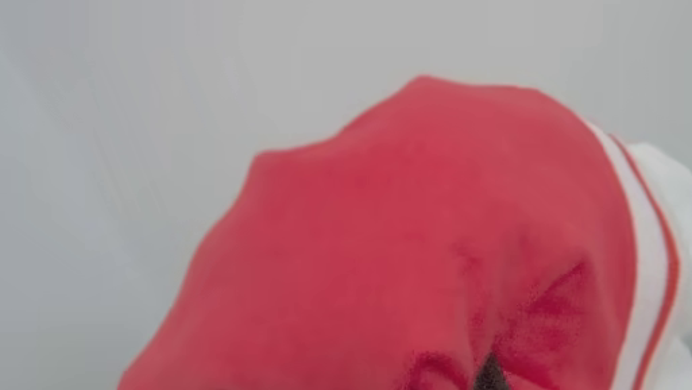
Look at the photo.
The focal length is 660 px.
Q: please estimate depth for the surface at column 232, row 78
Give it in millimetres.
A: About 534 millimetres
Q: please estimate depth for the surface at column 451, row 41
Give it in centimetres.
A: About 44.1 centimetres
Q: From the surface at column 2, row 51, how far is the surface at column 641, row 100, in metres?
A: About 0.469 metres
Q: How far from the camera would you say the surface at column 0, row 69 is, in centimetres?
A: About 54.3 centimetres
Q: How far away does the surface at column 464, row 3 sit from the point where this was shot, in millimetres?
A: About 423 millimetres
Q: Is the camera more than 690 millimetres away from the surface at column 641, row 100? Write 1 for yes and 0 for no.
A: 0
